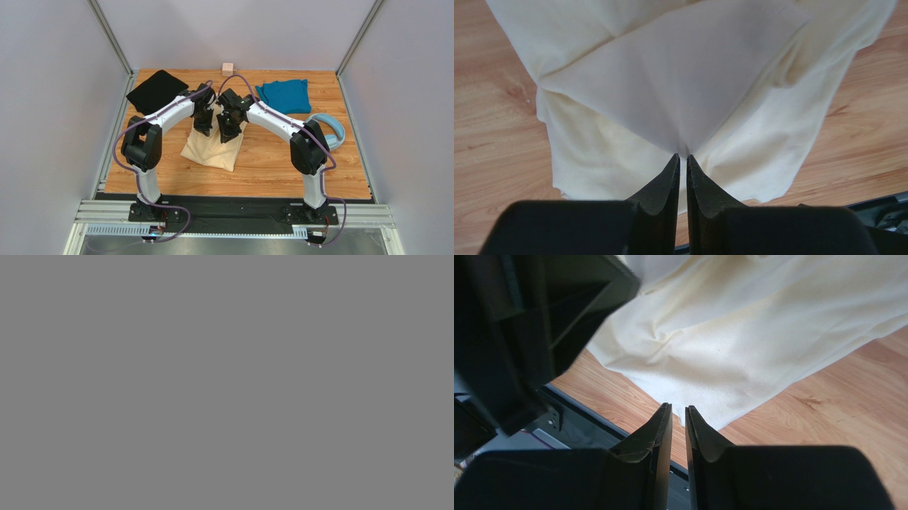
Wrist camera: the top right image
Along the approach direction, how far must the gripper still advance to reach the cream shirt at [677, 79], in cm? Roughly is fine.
5

